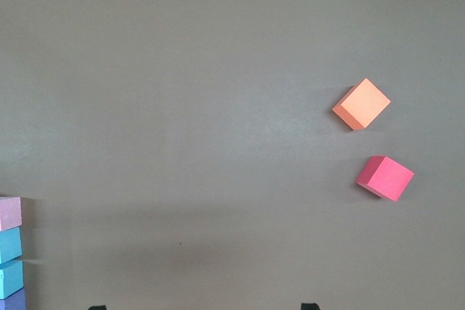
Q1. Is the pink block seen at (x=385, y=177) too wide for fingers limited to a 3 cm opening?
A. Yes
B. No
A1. A

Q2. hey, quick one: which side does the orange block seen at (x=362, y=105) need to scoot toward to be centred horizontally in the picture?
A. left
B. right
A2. A

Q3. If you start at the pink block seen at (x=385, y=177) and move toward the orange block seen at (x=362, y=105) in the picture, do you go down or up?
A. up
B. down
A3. A

